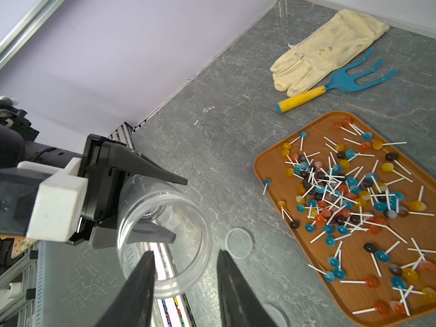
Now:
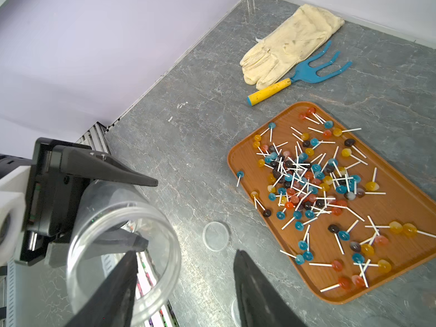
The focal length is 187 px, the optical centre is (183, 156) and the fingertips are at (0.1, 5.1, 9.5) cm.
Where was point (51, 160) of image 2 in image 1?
[99, 154]
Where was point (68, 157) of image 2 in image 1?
[115, 152]
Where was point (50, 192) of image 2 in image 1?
[97, 182]
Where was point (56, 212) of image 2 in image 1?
[100, 199]
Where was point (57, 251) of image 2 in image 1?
[99, 234]
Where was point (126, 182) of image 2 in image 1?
[161, 179]
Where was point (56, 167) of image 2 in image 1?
[104, 160]
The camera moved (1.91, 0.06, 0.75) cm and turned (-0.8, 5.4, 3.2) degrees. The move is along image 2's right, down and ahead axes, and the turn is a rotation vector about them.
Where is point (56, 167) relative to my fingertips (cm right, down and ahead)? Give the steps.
In image 1: (104, 160)
Lens distortion: small
With the camera's turn undone = (104, 160) rotated by (0.8, -5.4, -3.2) degrees = (83, 163)
Disparity in x = 83 − 56 = 27 px
Pixels from centre = 83 − 183 = -100 px
Depth = (focal length × move right − pixels from centre × move ahead) ÷ disparity = (187 × 1.91 − (-100) × 0.75) ÷ 27 = (357.17 − (-75)) ÷ 27 = 432.17 ÷ 27 = 16.0 cm
Right of the camera = (x − centre x) × depth ÷ focal length = (56 − 183) × 16.0 ÷ 187 = -10.9 cm
Down from the camera = (y − centre y) × depth ÷ focal length = (167 − 156) × 16.0 ÷ 187 = 0.9 cm
Offset = (right, down, depth) − fingertips = (-10.9, 0.9, 16.0) − (0.1, 5.1, 9.5) = (-11.0, -4.2, 6.5) cm
Between the fingers? no
